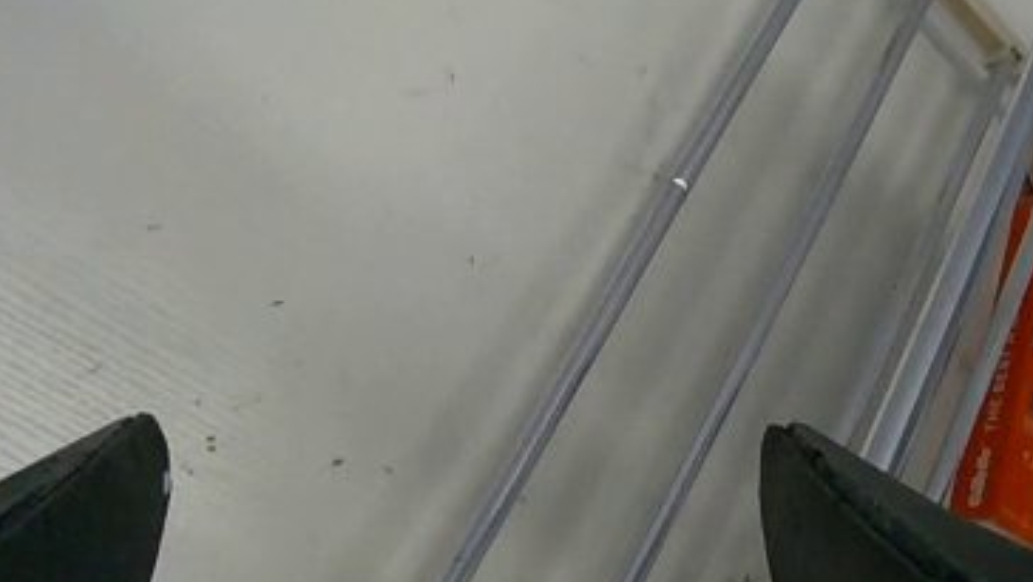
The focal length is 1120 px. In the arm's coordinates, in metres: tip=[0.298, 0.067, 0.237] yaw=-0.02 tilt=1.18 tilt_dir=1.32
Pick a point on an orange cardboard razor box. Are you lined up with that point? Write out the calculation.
Orange cardboard razor box: at (1017, 449)
Where the gripper would land if lowered vertically: (144, 512)
Offset right in the image ≈ 0.374 m
Offset up in the image ≈ 0.041 m
Image right, in the arm's axes = (cos(yaw), sin(yaw)) = (cos(-0.02), sin(-0.02)) = (1.000, -0.020)
Image up, in the arm's axes = (-sin(yaw), cos(yaw)) = (0.020, 1.000)
Move = offset right × image right + offset up × image up = 0.374 × (1.000, -0.020) + 0.041 × (0.020, 1.000) = (0.375, 0.034) m
Goal = tip + move = (0.298, 0.067) + (0.375, 0.034) = (0.673, 0.101) m
Distance to move = √(0.375² + 0.034²) = 0.377 m
Lined up (within 0.02 m)? 0.377 ≥ 0.02, so no
